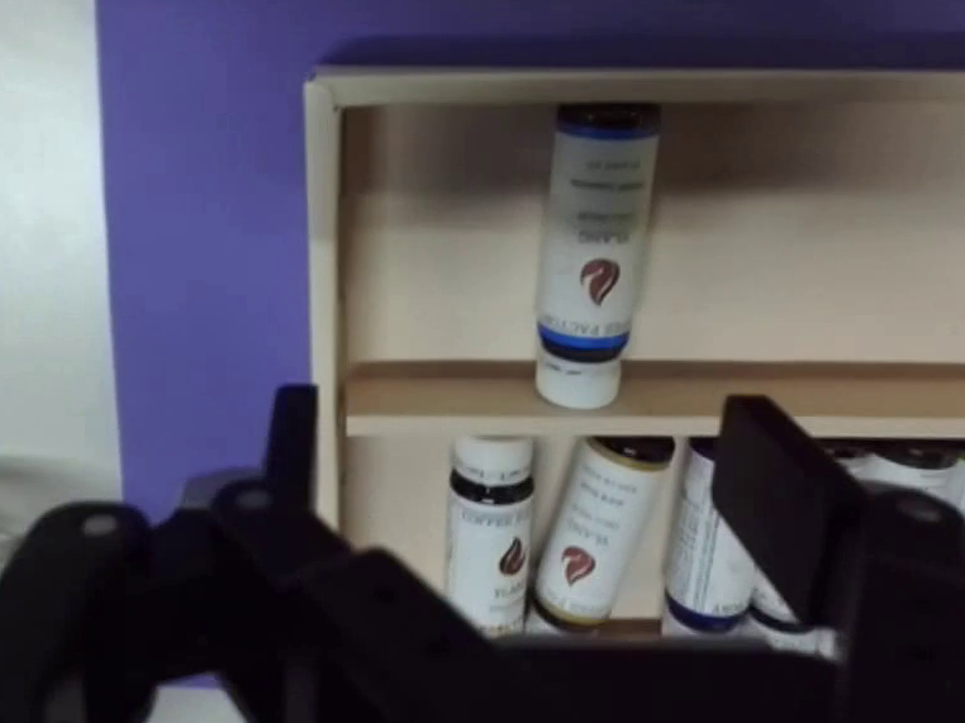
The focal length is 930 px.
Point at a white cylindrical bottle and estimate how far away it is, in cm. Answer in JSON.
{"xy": [604, 158], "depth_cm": 22.1}
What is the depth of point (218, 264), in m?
0.252
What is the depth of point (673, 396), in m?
0.258
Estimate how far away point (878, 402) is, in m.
0.254
